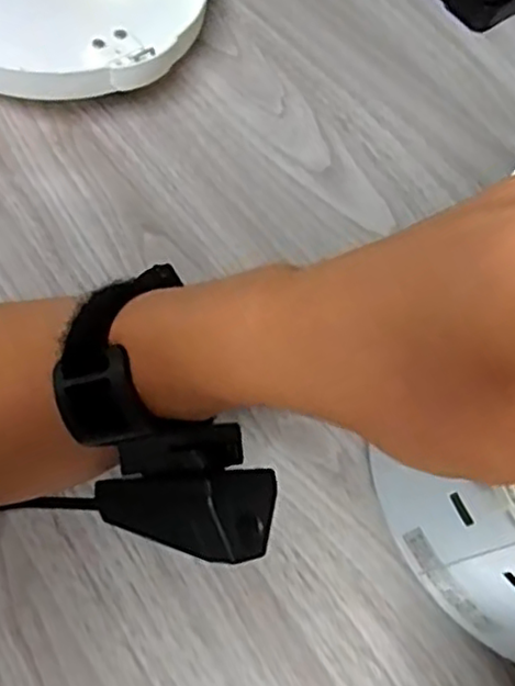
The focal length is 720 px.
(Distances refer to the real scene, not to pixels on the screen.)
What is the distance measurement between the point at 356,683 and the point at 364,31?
1.384 ft

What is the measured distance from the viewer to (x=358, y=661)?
1.181 feet

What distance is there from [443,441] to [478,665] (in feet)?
0.77

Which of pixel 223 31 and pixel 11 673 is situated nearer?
pixel 11 673

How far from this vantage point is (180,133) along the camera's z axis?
470mm

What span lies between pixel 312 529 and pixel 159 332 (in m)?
0.20

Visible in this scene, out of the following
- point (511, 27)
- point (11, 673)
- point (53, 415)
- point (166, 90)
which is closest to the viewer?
point (53, 415)

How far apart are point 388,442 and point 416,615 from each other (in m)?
0.22

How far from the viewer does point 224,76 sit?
1.605 ft

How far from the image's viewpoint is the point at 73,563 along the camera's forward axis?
0.36 m

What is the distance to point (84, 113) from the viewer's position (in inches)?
18.38

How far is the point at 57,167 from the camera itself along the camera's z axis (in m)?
0.45

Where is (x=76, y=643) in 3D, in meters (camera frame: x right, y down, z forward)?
(-0.085, 0.140, 0.346)

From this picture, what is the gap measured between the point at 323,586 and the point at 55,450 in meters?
0.17

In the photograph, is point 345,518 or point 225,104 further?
point 225,104

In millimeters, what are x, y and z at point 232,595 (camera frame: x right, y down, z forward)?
(-13, 124, 367)

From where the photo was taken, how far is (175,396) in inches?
9.03

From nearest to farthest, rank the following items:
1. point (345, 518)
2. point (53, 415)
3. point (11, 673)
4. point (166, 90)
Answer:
point (53, 415), point (11, 673), point (345, 518), point (166, 90)

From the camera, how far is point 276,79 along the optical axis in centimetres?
49.3

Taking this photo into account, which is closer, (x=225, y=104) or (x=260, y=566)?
(x=260, y=566)

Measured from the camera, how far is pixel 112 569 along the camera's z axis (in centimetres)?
36.1

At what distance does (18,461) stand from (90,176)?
0.23 metres

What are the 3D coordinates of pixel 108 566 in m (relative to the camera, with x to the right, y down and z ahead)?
(-0.074, 0.110, 0.361)
